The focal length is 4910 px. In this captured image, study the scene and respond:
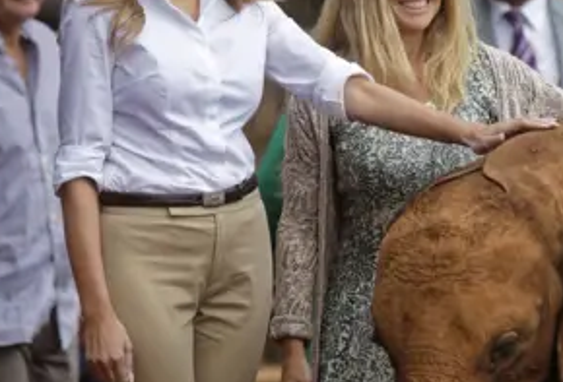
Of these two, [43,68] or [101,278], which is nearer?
[101,278]

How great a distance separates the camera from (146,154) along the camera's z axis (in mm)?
10864

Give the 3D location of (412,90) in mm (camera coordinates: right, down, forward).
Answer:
(304, -234, 11375)

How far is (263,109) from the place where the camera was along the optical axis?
841 inches

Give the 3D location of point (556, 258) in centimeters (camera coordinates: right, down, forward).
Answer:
(59, 15, 1050)

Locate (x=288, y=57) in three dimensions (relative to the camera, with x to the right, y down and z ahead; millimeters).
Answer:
(15, -304, 11124)

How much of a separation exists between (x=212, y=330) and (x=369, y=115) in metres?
0.60

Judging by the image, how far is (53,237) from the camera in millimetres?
12896

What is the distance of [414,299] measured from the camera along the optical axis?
34.1ft

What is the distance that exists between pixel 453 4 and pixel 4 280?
174 centimetres

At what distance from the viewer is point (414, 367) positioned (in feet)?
34.0

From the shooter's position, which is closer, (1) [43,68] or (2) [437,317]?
(2) [437,317]

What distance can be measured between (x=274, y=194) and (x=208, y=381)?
172 centimetres

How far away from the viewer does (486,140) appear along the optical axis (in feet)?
35.4

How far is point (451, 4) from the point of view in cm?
1151

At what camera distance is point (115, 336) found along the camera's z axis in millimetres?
10652

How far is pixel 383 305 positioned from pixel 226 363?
687 millimetres

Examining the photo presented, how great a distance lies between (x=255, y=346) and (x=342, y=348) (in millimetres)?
442

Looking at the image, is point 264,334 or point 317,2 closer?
point 264,334

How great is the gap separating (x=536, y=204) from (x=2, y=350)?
2.51 metres

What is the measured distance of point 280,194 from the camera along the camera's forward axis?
1260 centimetres
